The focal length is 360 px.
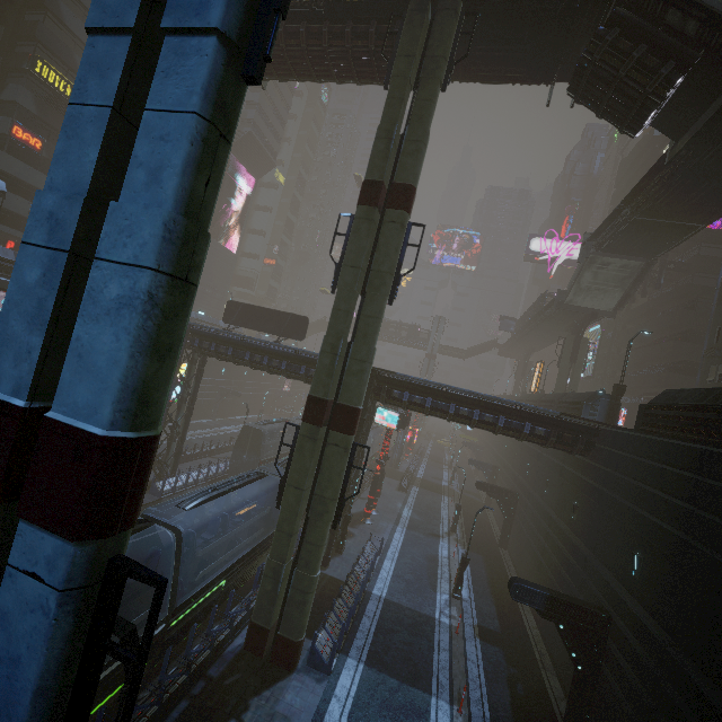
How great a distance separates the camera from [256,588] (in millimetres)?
17484

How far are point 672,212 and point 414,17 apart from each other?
64.7ft

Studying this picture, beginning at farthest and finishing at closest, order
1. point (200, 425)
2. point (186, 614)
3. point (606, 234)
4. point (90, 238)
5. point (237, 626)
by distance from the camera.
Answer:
point (200, 425), point (606, 234), point (237, 626), point (186, 614), point (90, 238)

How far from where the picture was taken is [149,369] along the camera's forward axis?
12.8 feet

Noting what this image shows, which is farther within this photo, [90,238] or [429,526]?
[429,526]

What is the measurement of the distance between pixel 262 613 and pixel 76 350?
554 inches

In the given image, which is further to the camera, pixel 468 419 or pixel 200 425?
pixel 200 425

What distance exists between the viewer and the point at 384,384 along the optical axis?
21.6 m

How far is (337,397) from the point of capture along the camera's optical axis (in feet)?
47.8

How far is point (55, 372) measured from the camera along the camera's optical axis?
4.23m

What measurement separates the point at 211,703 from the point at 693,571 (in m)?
15.3

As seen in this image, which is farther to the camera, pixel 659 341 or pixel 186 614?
pixel 659 341

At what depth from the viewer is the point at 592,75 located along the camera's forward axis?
54.1 feet

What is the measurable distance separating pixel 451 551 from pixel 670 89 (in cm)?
2953

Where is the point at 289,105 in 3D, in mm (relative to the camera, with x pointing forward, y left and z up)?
(66438, 13184, 47025)

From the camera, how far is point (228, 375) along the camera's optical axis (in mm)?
54125

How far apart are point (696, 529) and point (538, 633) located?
13865mm

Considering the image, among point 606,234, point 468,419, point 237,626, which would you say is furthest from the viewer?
point 606,234

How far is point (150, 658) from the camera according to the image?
12.0 metres

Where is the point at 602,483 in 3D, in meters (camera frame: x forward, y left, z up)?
(16.91, -11.33, -5.73)

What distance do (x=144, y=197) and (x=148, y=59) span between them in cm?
203

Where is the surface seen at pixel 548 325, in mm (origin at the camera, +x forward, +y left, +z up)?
(44938, -23382, 4424)

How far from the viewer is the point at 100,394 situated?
3768mm
